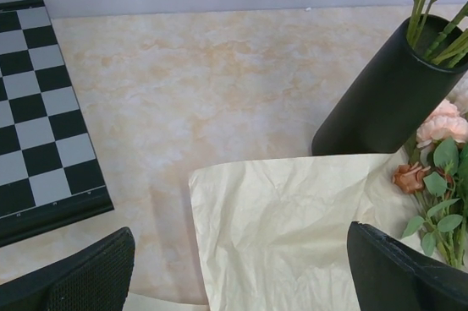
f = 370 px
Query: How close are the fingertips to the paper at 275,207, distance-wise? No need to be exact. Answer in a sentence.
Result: I'd put it at 242 mm.
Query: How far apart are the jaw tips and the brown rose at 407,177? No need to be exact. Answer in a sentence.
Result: The gap is 388 mm.
